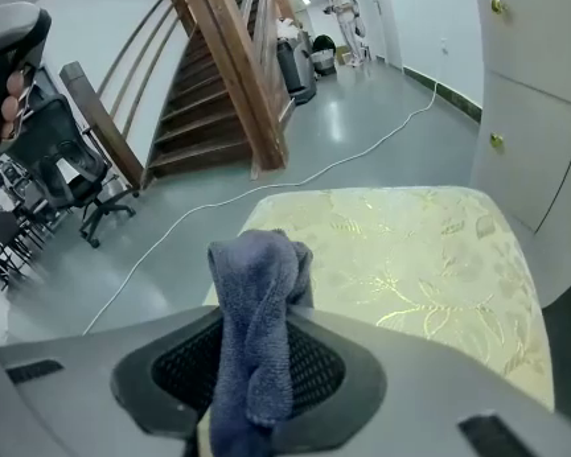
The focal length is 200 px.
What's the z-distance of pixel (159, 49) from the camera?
150.0 cm or so.
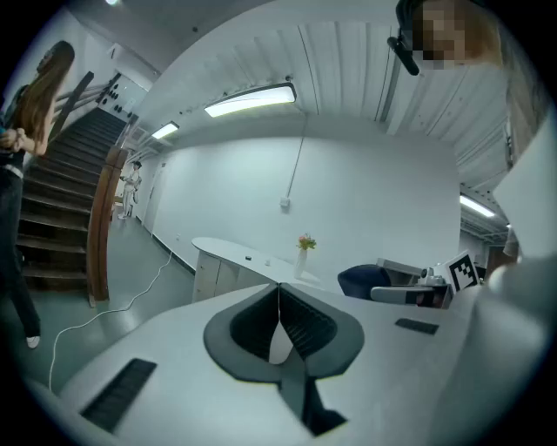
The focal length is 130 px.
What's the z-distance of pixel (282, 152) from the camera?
149.5 cm or so.
